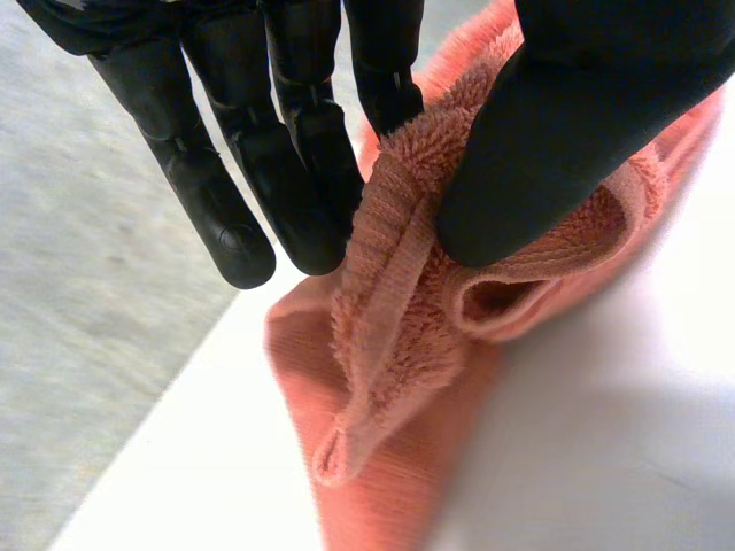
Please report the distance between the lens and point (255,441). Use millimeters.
I'd estimate 286 mm.

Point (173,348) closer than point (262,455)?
no

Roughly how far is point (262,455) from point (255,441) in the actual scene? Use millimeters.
It's about 21 mm.

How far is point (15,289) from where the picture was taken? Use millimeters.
Depth: 497 mm.

